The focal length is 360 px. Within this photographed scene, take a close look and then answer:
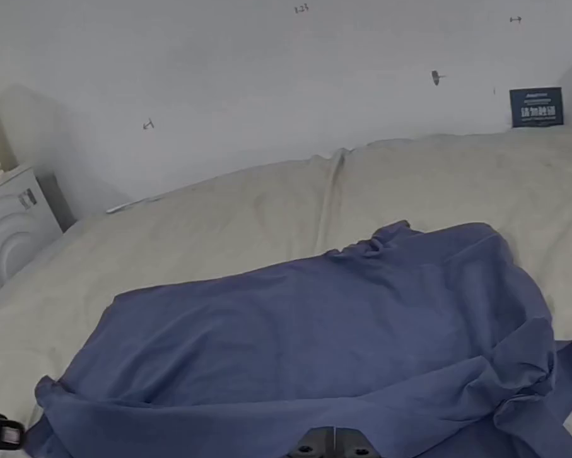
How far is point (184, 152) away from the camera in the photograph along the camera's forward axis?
126.6cm

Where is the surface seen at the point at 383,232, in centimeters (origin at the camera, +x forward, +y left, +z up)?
(48.5, -13.5, -0.3)

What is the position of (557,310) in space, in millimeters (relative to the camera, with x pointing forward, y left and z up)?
(283, -272, -75)

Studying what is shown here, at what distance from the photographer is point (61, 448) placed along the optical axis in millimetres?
294

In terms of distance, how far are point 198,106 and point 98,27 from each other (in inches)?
21.04

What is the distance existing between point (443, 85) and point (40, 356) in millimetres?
1177

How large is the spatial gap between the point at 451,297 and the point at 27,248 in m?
1.532

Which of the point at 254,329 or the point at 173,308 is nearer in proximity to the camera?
the point at 254,329

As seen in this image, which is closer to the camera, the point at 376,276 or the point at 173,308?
the point at 376,276

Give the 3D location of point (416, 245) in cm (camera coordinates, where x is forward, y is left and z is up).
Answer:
(43.1, -16.4, -1.8)

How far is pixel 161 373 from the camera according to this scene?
1.234 ft

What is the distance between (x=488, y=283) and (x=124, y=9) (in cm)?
136.5

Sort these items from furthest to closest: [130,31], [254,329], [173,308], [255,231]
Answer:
[130,31] → [255,231] → [173,308] → [254,329]

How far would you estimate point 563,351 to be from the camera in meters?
0.218

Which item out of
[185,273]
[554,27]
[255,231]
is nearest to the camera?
[185,273]

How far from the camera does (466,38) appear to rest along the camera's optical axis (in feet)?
2.825

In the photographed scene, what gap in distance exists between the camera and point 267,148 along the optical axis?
117.9cm

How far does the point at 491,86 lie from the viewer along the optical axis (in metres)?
0.899

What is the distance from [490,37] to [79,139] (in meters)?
1.546

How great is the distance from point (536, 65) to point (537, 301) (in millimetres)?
935

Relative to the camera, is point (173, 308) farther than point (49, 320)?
No

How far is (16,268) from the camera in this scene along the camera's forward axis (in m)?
1.176

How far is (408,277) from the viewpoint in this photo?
1.310ft
